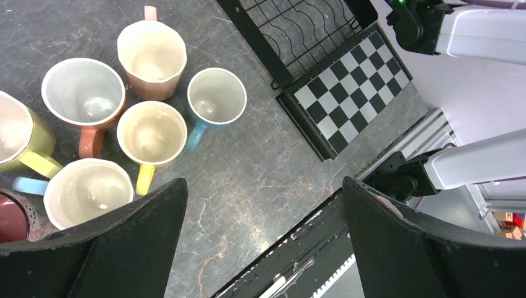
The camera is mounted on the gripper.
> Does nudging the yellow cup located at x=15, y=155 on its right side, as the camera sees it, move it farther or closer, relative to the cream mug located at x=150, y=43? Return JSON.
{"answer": "farther"}
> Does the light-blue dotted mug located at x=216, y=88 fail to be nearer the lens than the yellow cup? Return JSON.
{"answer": "yes"}
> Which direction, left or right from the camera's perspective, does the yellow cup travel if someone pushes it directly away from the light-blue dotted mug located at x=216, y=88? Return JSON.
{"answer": "left"}
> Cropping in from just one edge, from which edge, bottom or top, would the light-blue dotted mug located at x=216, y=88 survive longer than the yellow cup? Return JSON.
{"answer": "bottom"}
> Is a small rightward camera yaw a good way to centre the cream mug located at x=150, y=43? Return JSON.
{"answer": "no"}
